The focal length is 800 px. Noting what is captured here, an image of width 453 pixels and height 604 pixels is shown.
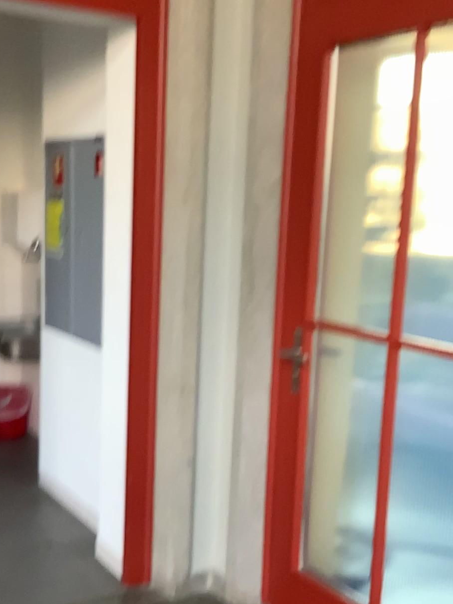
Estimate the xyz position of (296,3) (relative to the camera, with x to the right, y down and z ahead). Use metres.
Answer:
(0.23, -0.98, 2.70)

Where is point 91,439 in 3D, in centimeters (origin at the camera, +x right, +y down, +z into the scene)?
(-59, 60, 348)

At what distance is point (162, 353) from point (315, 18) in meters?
1.25

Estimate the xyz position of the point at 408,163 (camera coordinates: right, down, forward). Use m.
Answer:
(0.51, -0.39, 2.31)

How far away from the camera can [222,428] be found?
3.04 meters

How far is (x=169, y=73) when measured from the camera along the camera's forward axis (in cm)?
280

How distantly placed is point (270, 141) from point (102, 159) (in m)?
0.81

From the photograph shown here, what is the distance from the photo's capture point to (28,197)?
16.2ft

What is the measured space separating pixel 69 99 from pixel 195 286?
4.09 feet

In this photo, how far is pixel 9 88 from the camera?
4886 mm

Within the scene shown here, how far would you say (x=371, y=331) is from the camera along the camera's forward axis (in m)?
2.77

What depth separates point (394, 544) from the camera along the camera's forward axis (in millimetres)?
2423

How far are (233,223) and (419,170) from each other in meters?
0.84

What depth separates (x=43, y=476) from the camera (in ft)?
13.3

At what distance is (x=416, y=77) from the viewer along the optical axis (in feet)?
7.47

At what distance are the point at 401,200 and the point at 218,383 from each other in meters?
1.05

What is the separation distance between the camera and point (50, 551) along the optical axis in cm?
326

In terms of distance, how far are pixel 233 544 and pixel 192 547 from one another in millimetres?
164
